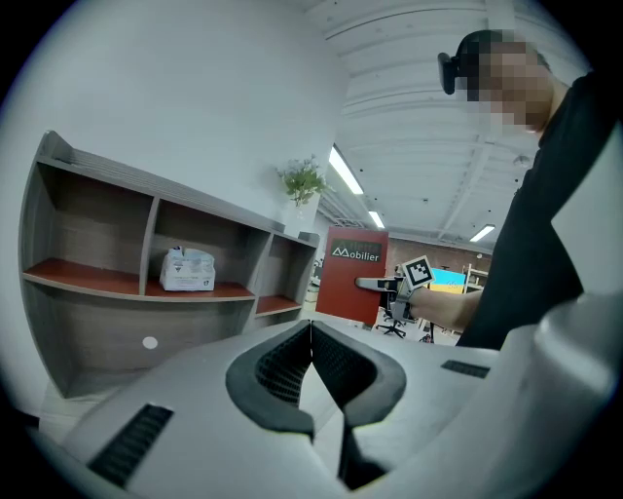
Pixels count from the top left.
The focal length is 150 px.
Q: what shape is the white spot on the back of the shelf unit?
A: it's round, like a small circle.
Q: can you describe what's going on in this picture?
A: it's a fisheye view from a gripper in a bright indoor room, with a wooden shelf unit against the wall on the left and a plant on top of it. a person in a dark top wearing a headset stands on the right, holding a device with a black and white marker on it. a reddish-brown panel with writing on it is in the middle, with office chairs and other furniture further back.
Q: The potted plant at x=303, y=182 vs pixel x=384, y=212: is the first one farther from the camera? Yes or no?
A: no
